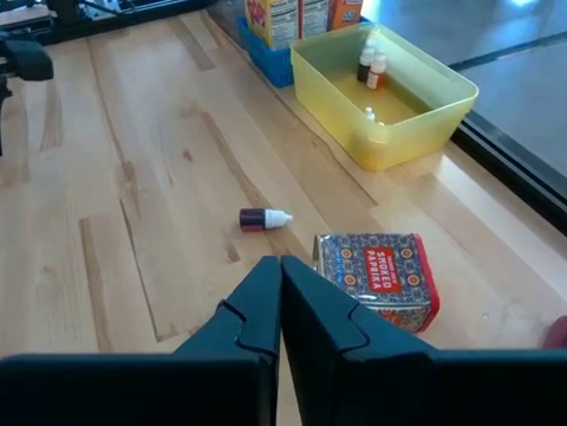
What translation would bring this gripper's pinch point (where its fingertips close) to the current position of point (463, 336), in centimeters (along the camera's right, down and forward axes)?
(13.5, 7.5, 19.2)

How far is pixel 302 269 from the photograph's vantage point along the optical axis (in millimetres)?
97

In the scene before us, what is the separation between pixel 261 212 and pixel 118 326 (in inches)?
6.10

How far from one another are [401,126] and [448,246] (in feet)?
0.382

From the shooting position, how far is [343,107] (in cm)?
39.3

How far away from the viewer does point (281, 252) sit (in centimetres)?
34.6

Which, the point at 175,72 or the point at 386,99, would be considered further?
the point at 175,72

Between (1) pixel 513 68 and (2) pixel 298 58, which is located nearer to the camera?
(2) pixel 298 58

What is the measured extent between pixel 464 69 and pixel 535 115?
44.8cm

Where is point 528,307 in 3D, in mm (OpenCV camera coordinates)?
(192, 74, 318)

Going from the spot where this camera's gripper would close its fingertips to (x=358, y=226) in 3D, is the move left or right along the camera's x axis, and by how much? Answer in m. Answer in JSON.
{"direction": "right", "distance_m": 0.068}

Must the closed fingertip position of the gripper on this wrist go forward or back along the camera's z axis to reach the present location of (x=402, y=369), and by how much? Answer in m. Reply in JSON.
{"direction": "back", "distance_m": 0.064}

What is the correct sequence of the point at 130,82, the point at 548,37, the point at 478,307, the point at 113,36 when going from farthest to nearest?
the point at 548,37, the point at 113,36, the point at 130,82, the point at 478,307

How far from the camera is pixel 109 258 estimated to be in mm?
338

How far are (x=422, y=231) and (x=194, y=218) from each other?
8.43 inches

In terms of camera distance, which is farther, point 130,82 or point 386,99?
point 130,82

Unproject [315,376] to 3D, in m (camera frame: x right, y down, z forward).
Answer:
(0.006, 0.032, 0.076)

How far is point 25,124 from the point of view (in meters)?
0.462

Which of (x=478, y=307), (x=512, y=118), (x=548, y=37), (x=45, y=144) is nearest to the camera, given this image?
(x=478, y=307)

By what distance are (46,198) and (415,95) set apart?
43.2 centimetres

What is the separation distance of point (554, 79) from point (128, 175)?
2.323m

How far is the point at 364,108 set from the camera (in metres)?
0.479

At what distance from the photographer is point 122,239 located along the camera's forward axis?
352mm

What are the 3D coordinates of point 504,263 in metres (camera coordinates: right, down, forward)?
(0.188, 0.043, 0.344)

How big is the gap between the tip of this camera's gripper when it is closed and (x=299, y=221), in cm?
25.9

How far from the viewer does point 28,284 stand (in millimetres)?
318

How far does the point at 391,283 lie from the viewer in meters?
0.280
